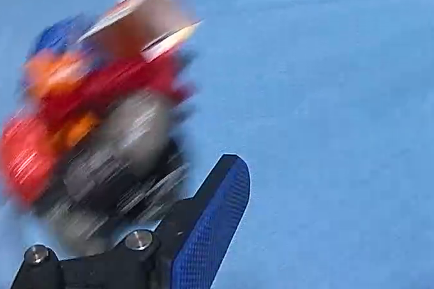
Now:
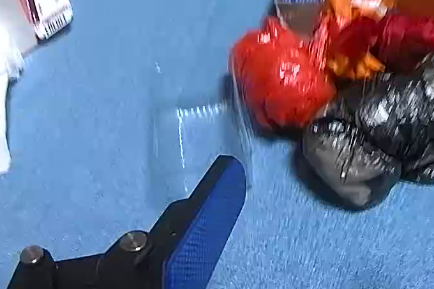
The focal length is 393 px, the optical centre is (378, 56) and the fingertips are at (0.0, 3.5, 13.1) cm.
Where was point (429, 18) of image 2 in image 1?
[118, 64]
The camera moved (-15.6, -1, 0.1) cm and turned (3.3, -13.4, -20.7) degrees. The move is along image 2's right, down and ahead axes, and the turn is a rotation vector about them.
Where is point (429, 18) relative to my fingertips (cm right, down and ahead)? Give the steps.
Same point in image 1: (118, 64)
Lens distortion: too large to triangulate
Estimated depth ≈ 27.7 cm
Right of the camera = (x - centre x) × depth / focal length = (429 - 378) × 27.7 / 393 = 3.6 cm
Down from the camera = (y - centre y) × depth / focal length = (18 - 56) × 27.7 / 393 = -2.7 cm
Offset = (right, down, depth) - fingertips = (3.6, -2.7, 27.7) - (0.0, 3.5, 13.1) = (3.6, -6.2, 14.6) cm
Between the fingers? no
